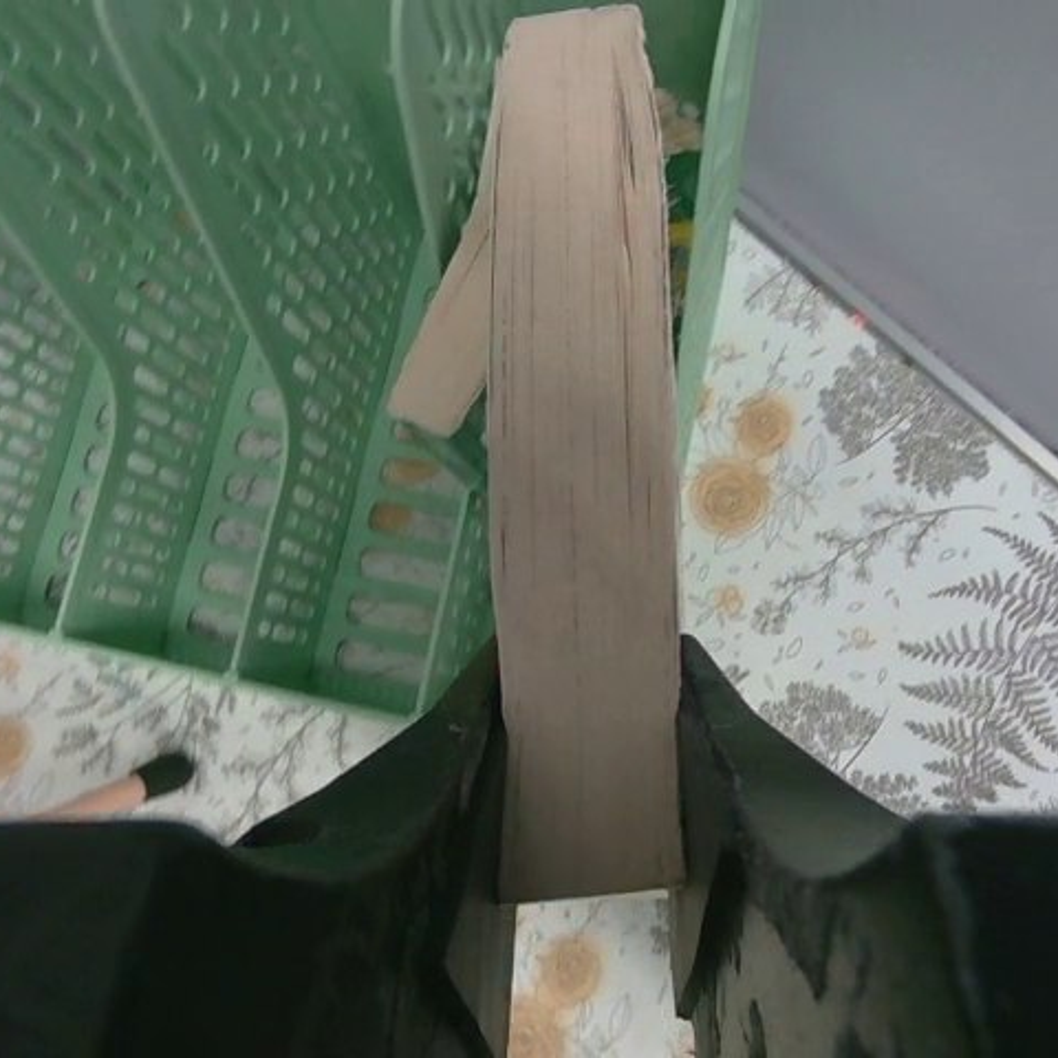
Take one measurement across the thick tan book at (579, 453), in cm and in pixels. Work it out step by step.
Physical span ≈ 2.4 cm
Edge pixels: (489, 454), (675, 452)
Span in the image = sqrt((675 - 489)^2 + (454 - 452)^2) = 186 px
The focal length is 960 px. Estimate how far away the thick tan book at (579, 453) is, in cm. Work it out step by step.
Distance from the camera = focal length * physical span / span in the image = 960 * 2.4 / 186 = 12.4 cm
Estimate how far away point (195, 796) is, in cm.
47.3
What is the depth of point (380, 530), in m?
0.485
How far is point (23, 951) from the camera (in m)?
0.032
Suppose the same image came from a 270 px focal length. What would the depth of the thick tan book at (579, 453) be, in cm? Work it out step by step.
Distance from the camera = focal length * physical span / span in the image = 270 * 2.4 / 186 = 3.5 cm
